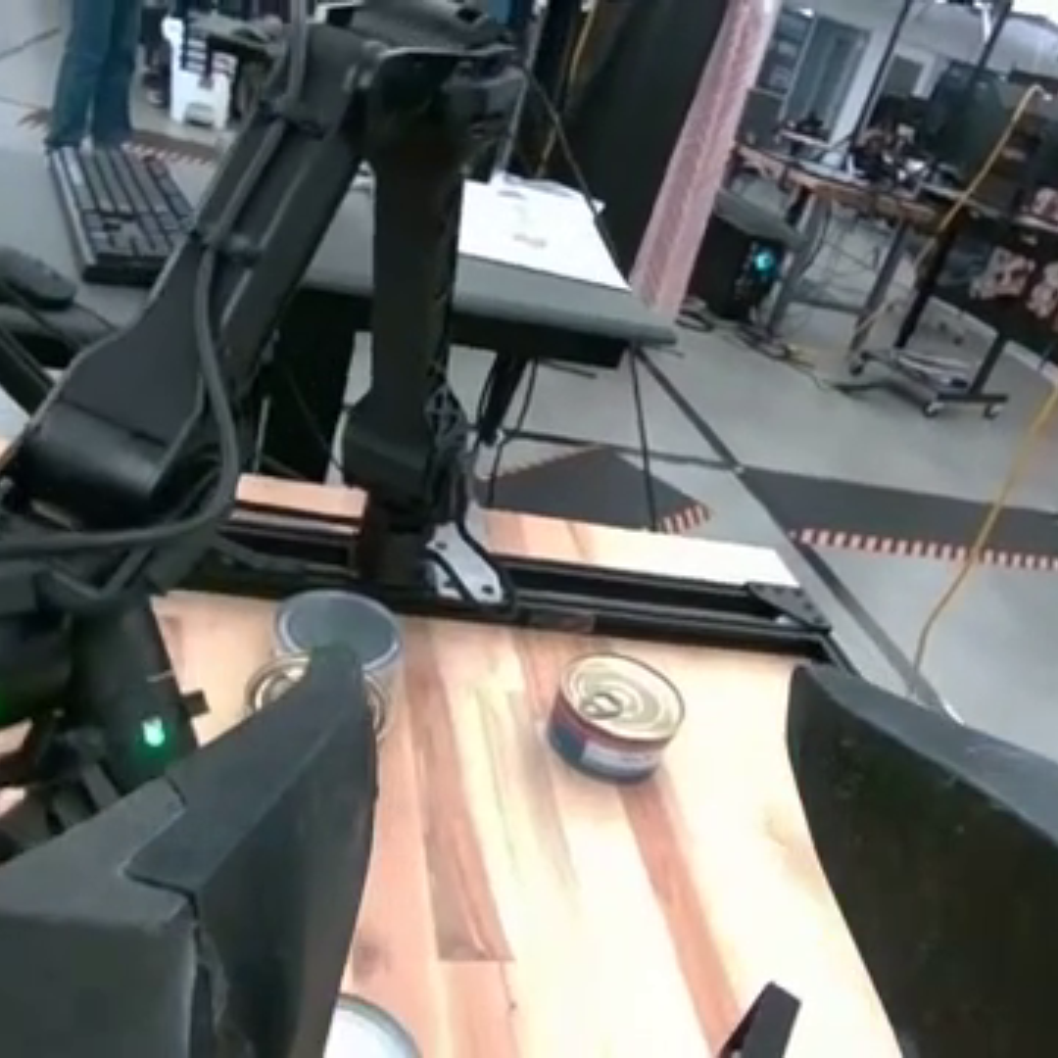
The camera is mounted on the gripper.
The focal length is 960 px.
1. To get to the gold-lidded tin at (615, 721), must the keyboard at (124, 204) move right or left in the picture?
A) right
B) left
A
2. i need to know: does the gold-lidded tin at (615, 721) go farther from the camera or closer to the camera when it's moved to the keyboard at (124, 204)?
A) closer
B) farther
B
3. Hey, quick question: would the gold-lidded tin at (615, 721) be too wide for the gripper if the fingers open to 99mm?
A) No
B) Yes
A
4. is the gold-lidded tin at (615, 721) down or up from the keyboard at (124, 204) in the frame
A) down
B) up
A
